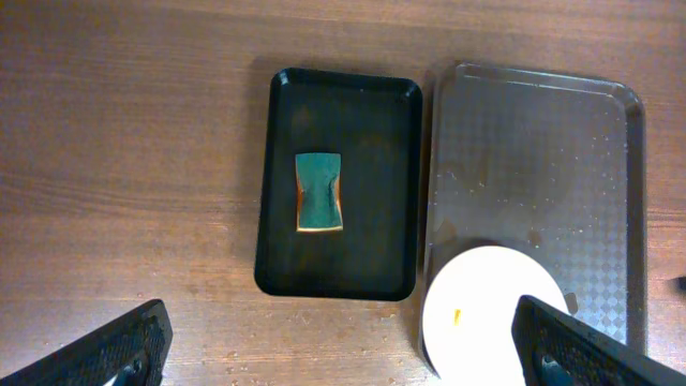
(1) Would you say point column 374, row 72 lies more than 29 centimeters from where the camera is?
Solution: yes
